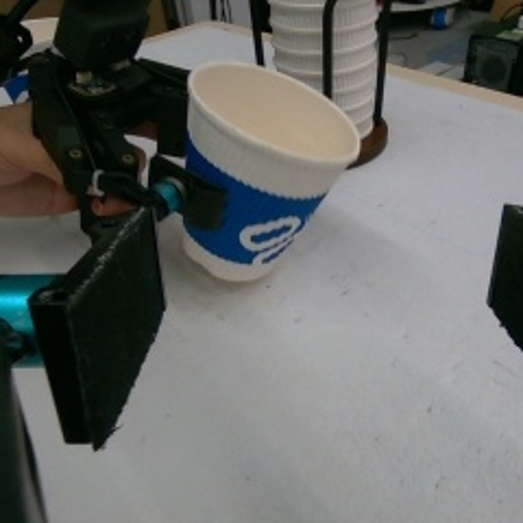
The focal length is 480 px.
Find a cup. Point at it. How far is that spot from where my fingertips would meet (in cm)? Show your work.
Where the fingertips would meet: at (327, 288), depth ≈ 11.2 cm
Cup: at (260, 105), depth ≈ 25.1 cm
Forward = object depth - fingertip depth = 25.1 - 11.2 = 13.9 cm
Right of the fingertips ≈ -2.4 cm
Down from the fingertips ≈ -8.9 cm
Straight-line distance = √(forward² + right² + down²) = √(13.9² + (-2.4)² + (-8.9)²) = 16.7 cm
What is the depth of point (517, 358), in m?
0.225
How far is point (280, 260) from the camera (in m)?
0.290
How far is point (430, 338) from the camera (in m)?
0.237
